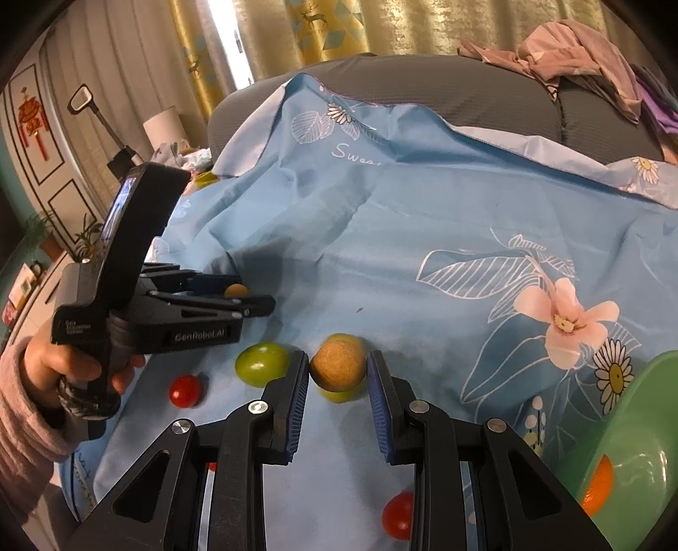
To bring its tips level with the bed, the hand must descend 47 mm.
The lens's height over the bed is 166 mm.
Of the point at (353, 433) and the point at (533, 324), the point at (533, 324) is higher.
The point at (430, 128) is 57 mm above the bed.
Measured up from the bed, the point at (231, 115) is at 140 mm.
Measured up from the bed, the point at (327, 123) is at 73 mm.
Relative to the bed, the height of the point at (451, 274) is 23 mm.
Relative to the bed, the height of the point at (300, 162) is 27 mm.
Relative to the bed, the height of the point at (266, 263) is 23 mm.
